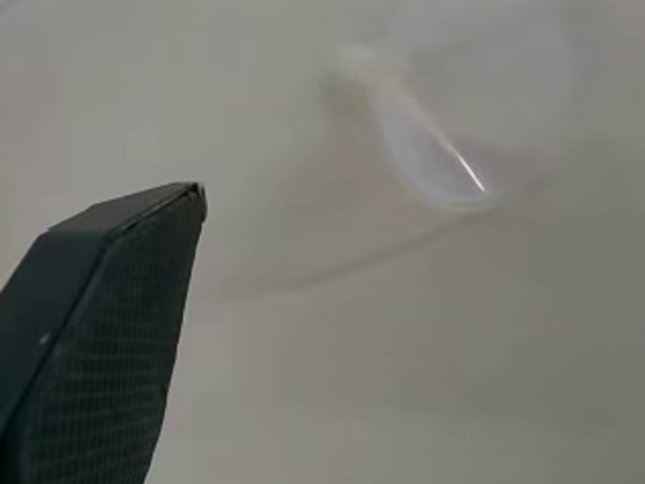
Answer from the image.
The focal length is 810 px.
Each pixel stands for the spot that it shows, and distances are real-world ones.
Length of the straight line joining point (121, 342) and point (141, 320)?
about 0.5 cm

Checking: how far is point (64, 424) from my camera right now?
about 6.7 cm

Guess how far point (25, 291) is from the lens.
about 7.1 cm

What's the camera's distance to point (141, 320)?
about 8.1 cm

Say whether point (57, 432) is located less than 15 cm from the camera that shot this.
yes

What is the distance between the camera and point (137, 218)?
about 8.3 cm

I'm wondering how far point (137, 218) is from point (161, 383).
about 1.9 cm

